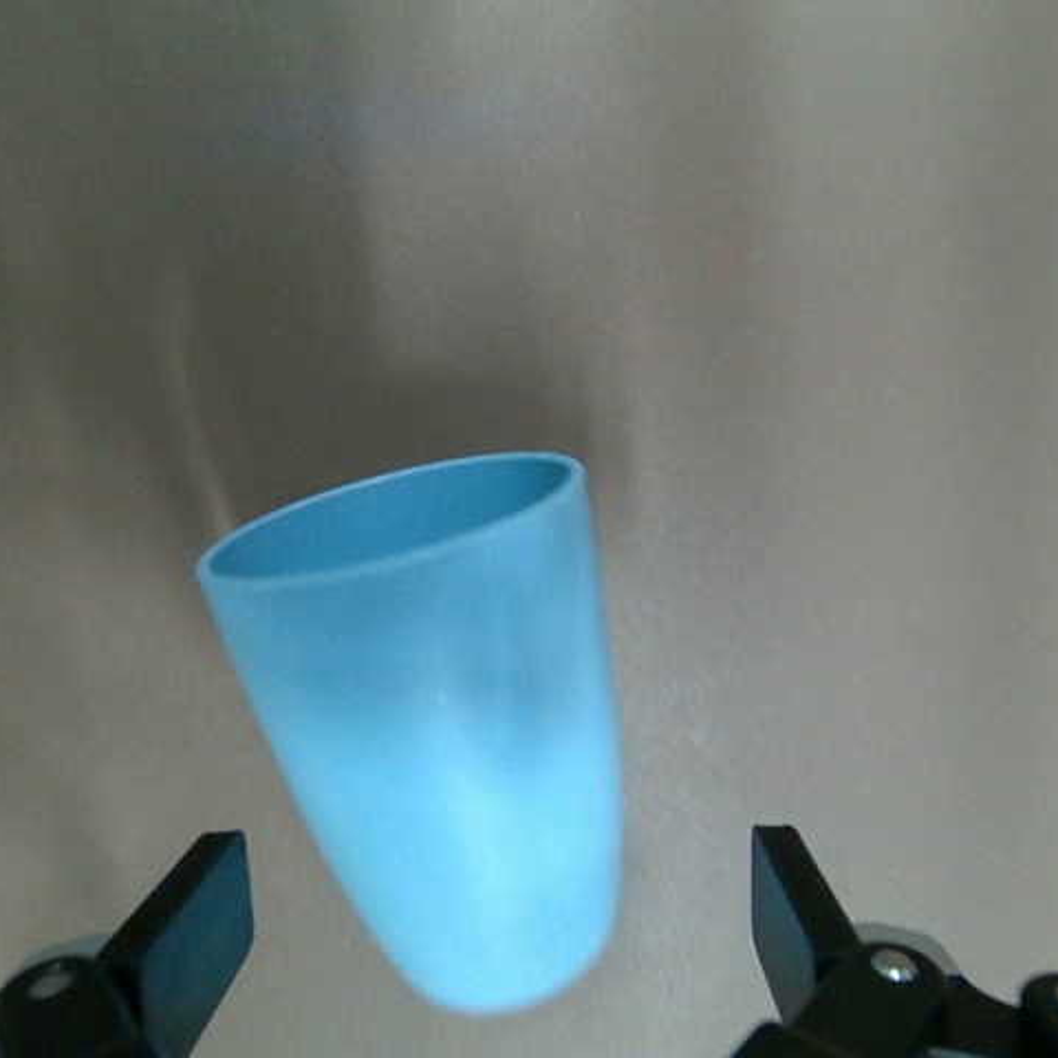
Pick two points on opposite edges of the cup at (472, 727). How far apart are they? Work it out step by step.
True size ~ 11.3 cm
Edge pixels: (373, 479), (573, 978)
Size in pixels = sqrt((573 - 373)**2 + (978 - 479)**2) = 538 px
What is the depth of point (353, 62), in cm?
18.9
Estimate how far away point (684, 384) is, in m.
0.210
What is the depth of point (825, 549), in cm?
22.2
